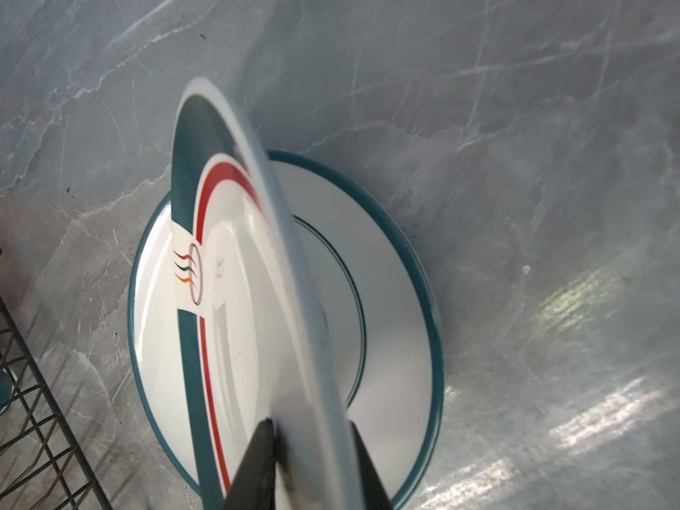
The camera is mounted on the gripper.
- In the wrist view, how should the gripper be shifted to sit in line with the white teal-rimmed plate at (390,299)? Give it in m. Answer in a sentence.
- Go 0.034 m right and 0.012 m up.
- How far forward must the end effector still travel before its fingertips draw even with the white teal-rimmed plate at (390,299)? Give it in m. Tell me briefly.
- Roughly 0.049 m ahead of the tips.
